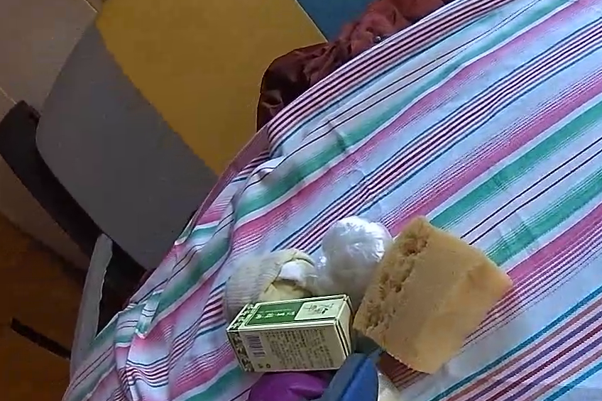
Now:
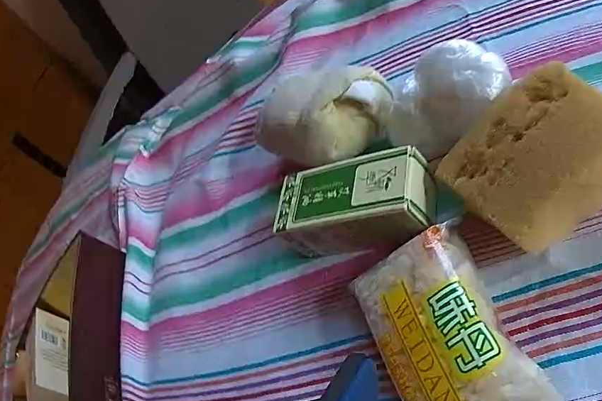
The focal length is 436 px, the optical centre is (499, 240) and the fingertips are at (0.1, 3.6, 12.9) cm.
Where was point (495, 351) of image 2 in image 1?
out of view
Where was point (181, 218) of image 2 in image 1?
[183, 389]
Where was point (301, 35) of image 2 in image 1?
[242, 220]
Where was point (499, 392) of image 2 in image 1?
out of view
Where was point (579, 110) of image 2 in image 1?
[436, 255]
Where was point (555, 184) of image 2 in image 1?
[424, 320]
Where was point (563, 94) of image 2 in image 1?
[423, 245]
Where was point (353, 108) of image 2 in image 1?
[288, 286]
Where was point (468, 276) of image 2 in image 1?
[388, 399]
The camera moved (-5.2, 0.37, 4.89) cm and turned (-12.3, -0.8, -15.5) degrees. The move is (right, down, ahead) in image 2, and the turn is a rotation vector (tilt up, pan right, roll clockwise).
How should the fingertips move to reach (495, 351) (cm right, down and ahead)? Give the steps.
Same point in image 1: out of view, so can't triangulate
Depth by eye ~ 13.5 cm
Right of the camera = (x - centre x) * depth / focal length = (495 - 499) * 13.5 / 436 = -0.1 cm
Down from the camera = (y - centre y) * depth / focal length = (351 - 240) * 13.5 / 436 = 3.4 cm
Offset = (right, down, depth) - fingertips = (-0.1, 3.4, 13.5) - (0.1, 3.6, 12.9) = (-0.2, -0.2, 0.6) cm
Between the fingers? maybe
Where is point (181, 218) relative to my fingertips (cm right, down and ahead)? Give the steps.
Same point in image 1: (183, 389)
Lens distortion: too large to triangulate
Depth by eye ~ 24.3 cm
Right of the camera ~ -22.0 cm
Down from the camera ~ -1.5 cm
Offset = (right, down, depth) - fingertips = (-22.0, -1.5, 24.3) - (0.1, 3.6, 12.9) = (-22.1, -5.1, 11.4) cm
Between the fingers? no
